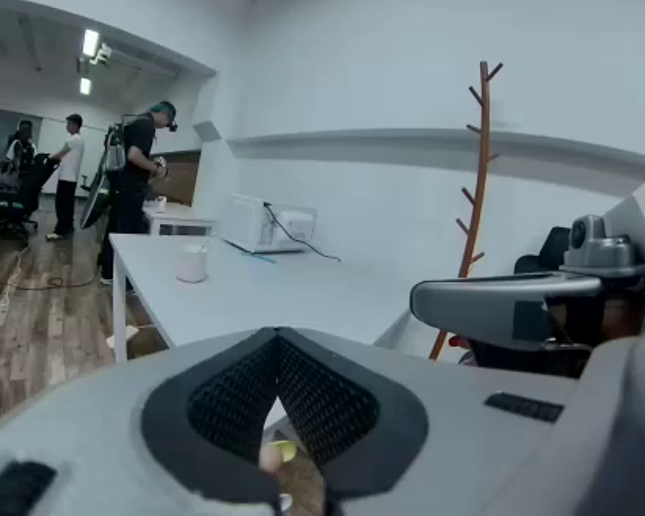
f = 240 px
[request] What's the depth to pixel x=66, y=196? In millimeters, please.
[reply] 1870 mm
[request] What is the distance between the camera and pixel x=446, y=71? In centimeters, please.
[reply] 91.3 cm
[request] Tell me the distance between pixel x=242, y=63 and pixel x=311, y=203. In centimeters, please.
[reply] 161.0 cm
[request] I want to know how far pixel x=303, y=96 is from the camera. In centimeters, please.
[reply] 134.8 cm
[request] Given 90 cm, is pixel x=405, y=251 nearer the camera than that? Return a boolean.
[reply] False
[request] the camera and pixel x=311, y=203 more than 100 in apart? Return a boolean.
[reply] False
